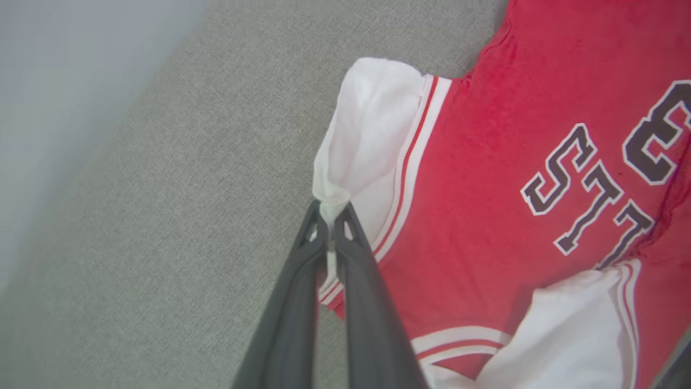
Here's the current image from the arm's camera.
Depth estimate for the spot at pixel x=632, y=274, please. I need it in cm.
16.2 centimeters
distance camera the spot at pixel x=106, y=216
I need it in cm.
23.9 centimeters
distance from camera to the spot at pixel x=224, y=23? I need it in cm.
25.3 centimeters
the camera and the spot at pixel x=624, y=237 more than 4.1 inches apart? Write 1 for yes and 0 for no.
1
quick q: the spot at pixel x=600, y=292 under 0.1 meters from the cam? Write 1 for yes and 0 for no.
0
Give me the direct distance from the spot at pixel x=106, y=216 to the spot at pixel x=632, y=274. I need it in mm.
417 millimeters
